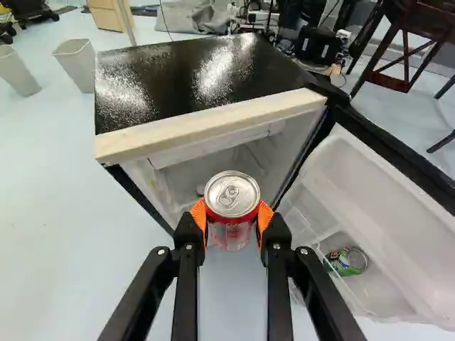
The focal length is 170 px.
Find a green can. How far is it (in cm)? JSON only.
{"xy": [348, 261], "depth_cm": 42.4}
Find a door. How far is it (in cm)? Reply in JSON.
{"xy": [397, 213], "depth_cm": 32.6}
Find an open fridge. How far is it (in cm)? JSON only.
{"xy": [206, 74], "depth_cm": 38.7}
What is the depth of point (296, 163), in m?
0.536
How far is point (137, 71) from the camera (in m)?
0.383
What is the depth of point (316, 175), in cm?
42.6
